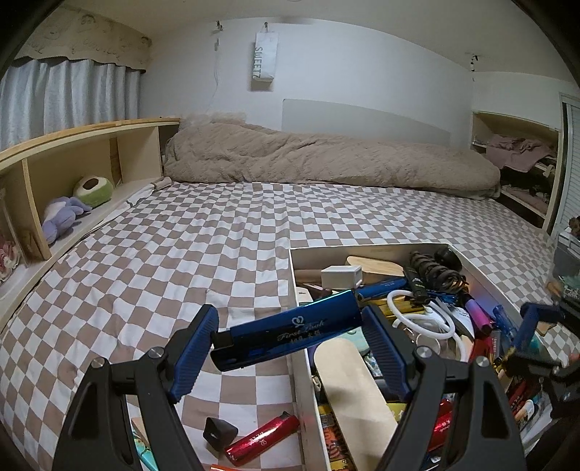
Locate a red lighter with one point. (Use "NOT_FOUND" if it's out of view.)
[263, 438]
